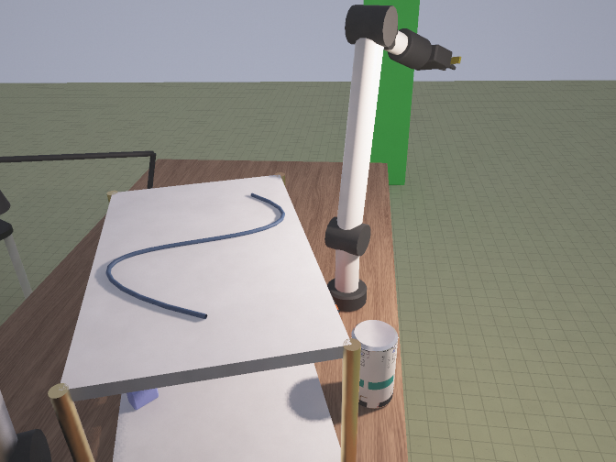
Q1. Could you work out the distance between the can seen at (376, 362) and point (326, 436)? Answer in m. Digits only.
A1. 0.12

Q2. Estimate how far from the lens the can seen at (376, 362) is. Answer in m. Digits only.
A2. 0.72

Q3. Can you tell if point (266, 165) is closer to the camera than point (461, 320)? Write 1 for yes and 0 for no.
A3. 1

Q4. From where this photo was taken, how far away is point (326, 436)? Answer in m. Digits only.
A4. 0.71

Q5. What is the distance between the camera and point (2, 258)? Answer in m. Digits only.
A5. 2.32

